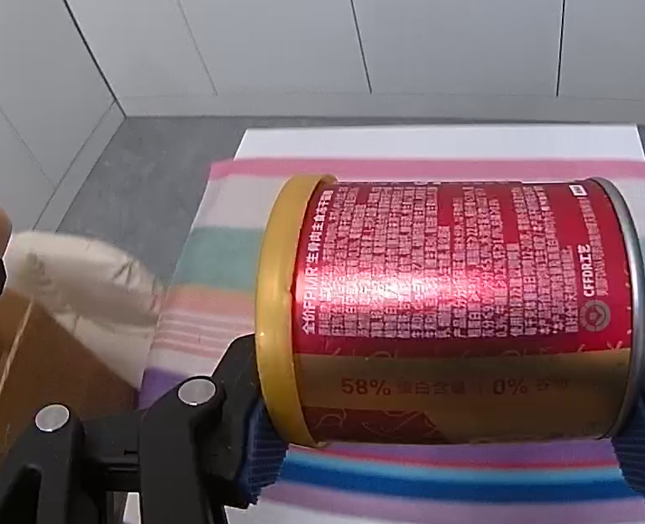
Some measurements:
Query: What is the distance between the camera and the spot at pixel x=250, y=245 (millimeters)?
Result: Estimated at 620 mm.
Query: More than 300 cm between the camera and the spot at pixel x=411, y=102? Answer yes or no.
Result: No.
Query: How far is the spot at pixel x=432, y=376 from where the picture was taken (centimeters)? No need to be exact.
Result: It's 7 cm away.
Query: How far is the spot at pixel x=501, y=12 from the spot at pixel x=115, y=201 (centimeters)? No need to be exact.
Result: Best guess: 116 cm.
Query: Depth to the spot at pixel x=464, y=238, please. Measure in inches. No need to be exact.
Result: About 3 in from the camera.
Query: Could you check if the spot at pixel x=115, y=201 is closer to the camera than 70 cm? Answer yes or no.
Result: No.
